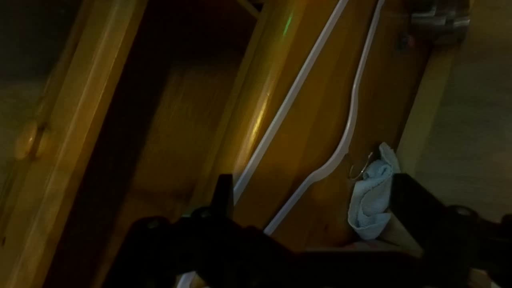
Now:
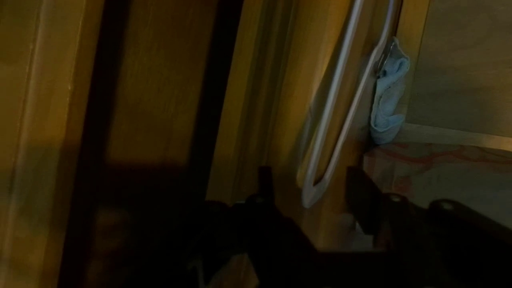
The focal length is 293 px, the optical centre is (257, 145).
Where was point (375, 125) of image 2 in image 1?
[355, 222]
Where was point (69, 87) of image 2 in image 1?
[61, 193]
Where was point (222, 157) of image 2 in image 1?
hidden
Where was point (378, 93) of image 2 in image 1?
[357, 194]
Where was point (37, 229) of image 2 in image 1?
[27, 273]
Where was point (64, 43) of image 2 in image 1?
[65, 166]
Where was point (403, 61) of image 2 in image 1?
[386, 167]
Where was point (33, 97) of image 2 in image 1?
[45, 193]
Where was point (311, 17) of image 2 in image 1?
[226, 159]
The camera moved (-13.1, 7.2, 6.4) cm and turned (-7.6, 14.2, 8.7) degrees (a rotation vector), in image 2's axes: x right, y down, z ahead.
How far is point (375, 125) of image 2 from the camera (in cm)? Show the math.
In image 1: (355, 222)
Lens distortion: small
Corrected for the turn = (355, 222) rotated by (7.6, -14.2, -8.7) degrees = (285, 170)
Disparity in x = 285 - 375 = -90 px
Pixels from centre = 285 - 257 = 28 px
Depth = (focal length * move right - pixels from centre * move ahead) / disparity = (293 * (-13.1) - 28 * 6.4) / (-90) = (-3838.3 - 179.2) / (-90) = -4017.5 / (-90) = 44.6 cm
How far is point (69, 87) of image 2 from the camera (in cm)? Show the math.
In image 1: (61, 193)
Lens distortion: small
Corrected for the turn = (61, 193) rotated by (7.6, -14.2, -8.7) degrees = (-51, 201)
Disparity in x = -51 - 69 = -120 px
Pixels from centre = -51 - 257 = -308 px
Depth = (focal length * move right - pixels from centre * move ahead) / disparity = (293 * (-13.1) - (-308) * 6.4) / (-120) = (-3838.3 - (-1971.2)) / (-120) = -1867.1 / (-120) = 15.6 cm
